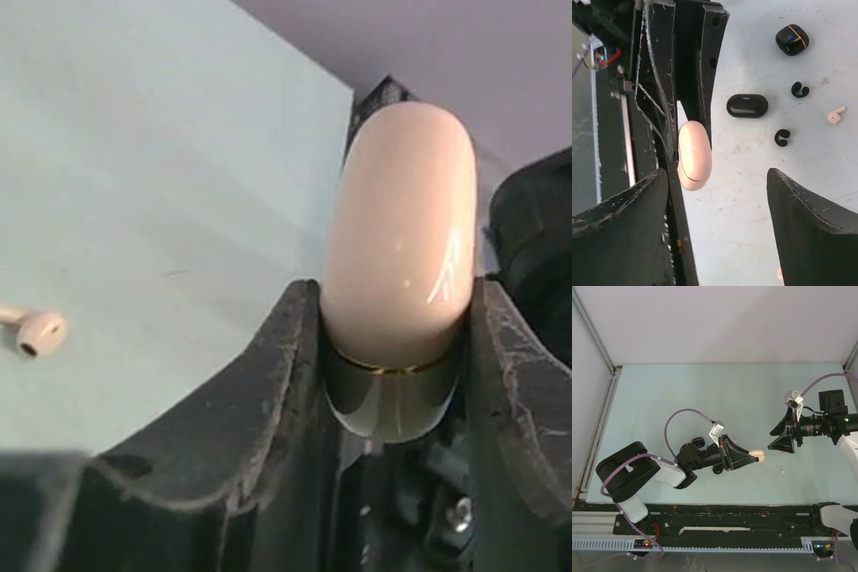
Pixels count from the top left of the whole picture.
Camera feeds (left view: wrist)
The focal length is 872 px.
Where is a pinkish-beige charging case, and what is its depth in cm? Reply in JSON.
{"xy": [405, 235], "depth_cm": 12.2}
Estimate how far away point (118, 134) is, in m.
0.437
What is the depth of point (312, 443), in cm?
10.4
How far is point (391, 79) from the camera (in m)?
0.714
